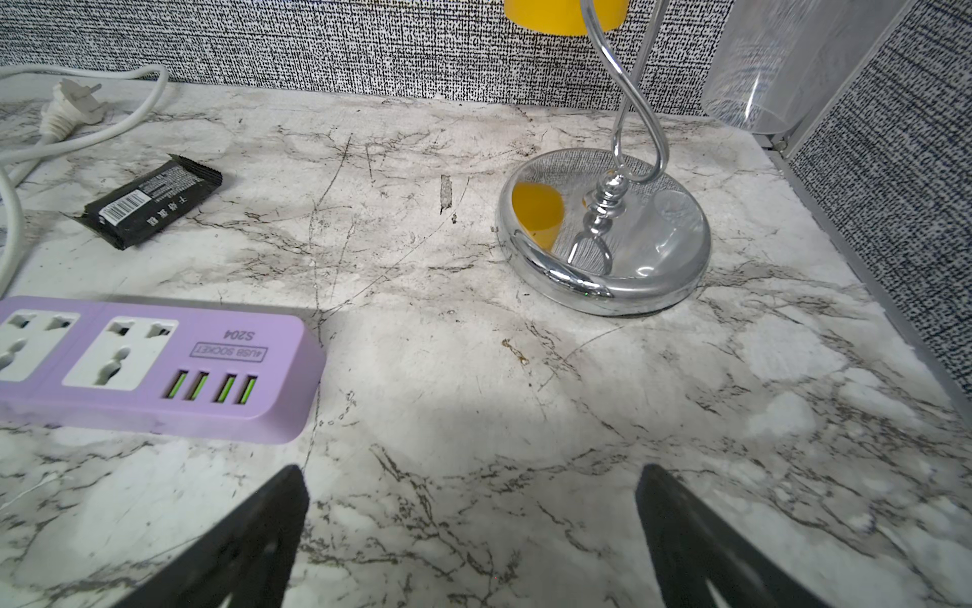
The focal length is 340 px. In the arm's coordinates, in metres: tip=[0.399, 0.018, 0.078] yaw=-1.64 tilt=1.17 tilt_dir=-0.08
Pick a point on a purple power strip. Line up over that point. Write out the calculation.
Purple power strip: pixel (251, 351)
Spot straight below the gripper: (471, 529)
Gap right in the picture ~ -0.102 m
Gap up in the picture ~ 0.060 m
Picture right, in the arm's axes = (cos(yaw), sin(yaw)) = (cos(-1.64), sin(-1.64)) = (-0.069, -0.998)
Picture up, in the arm's axes = (-sin(yaw), cos(yaw)) = (0.998, -0.069)
Move = gap right * picture right + gap up * picture up = -0.102 * (-0.069, -0.998) + 0.060 * (0.998, -0.069) = (0.067, 0.098) m
Goal = tip + move = (0.399, 0.018) + (0.067, 0.098) = (0.466, 0.116) m
Length of the move = sqrt(0.067**2 + 0.098**2) = 0.119 m
Lined up already (within 0.02 m)? 0.119 >= 0.02, so no
